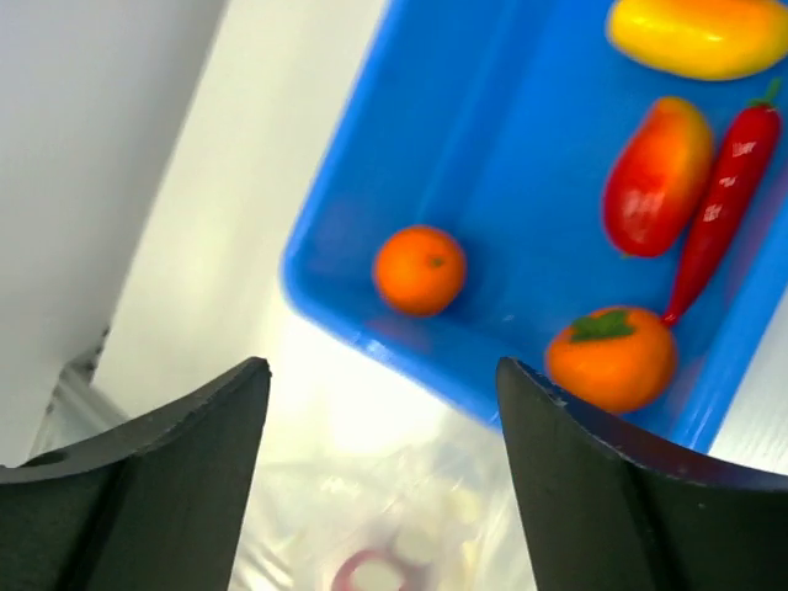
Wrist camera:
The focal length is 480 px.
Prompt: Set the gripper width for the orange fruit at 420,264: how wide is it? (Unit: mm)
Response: My estimate is 75 millimeters.

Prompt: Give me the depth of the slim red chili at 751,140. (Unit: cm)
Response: It's 31 centimeters away.

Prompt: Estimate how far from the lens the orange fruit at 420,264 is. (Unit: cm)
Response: The camera is 39 centimeters from the orange fruit at 420,264.

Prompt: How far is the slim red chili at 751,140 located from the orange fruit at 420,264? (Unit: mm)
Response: Somewhere around 239 millimeters.

